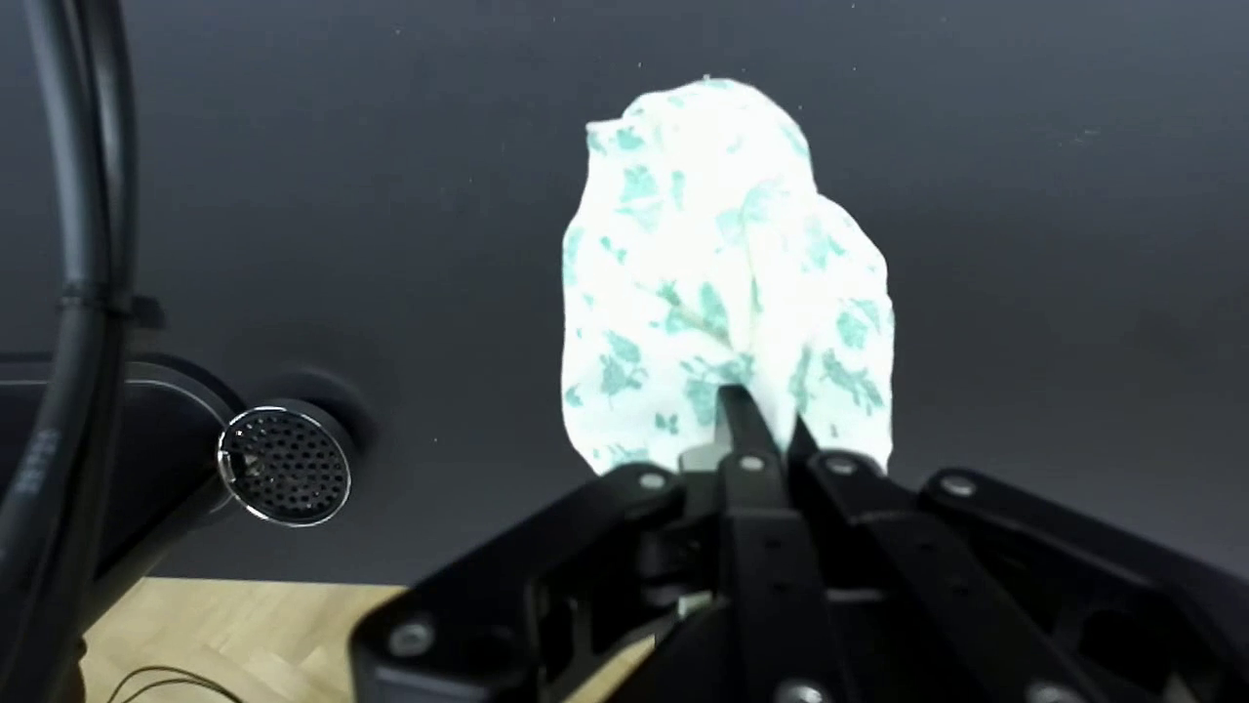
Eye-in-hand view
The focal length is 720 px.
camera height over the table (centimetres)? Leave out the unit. 43.5
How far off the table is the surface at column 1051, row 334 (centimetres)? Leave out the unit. 0.0
